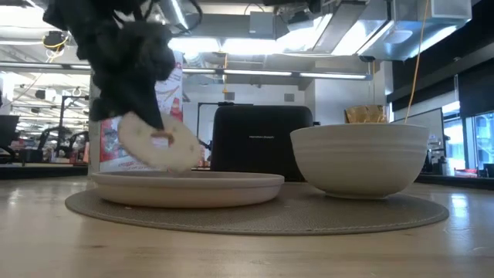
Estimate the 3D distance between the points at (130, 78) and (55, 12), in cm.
14.5
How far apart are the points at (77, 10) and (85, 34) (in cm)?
3.9
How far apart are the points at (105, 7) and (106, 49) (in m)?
0.07
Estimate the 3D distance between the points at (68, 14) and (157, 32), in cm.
13.5
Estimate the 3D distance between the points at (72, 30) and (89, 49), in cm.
3.6
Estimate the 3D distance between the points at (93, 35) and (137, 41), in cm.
7.0
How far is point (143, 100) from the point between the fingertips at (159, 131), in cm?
4.3
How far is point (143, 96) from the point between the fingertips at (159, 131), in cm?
4.7
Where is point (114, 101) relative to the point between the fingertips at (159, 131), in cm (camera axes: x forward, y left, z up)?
-0.9, 5.3, 3.7
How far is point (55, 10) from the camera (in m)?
0.32
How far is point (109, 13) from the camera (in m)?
0.33
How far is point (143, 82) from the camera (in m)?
0.32
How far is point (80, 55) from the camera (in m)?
0.32
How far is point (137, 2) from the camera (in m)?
0.33
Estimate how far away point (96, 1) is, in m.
0.32
